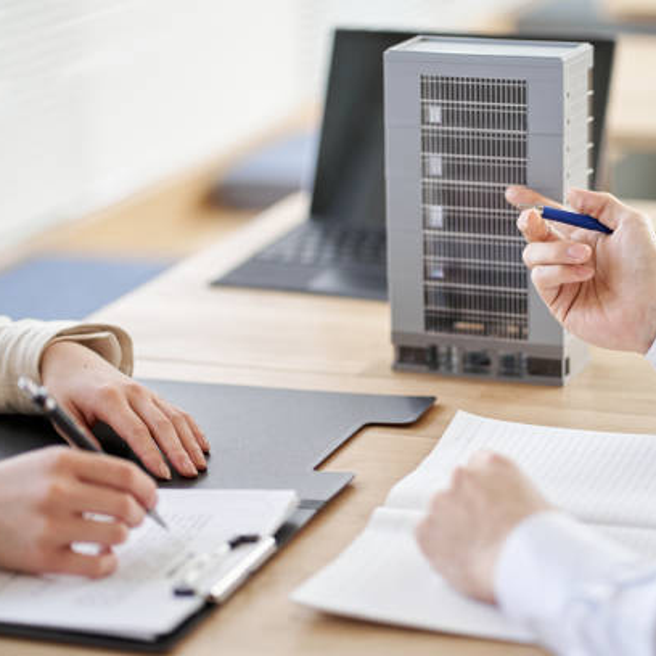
deeper object, the laptop keyboard vs the lined notepad @ (582, 484): The laptop keyboard.
deeper object, the blue pen vs the laptop: The laptop.
Euclidean the laptop keyboard @ (327, 246)–the blue pen @ (606, 230): 0.5 m.
camera range to the white miniature building model: 1.5 m.
camera-to-point at (576, 405) distance: 1.4 m.
viewer distance to the point at (523, 407): 1.4 m.
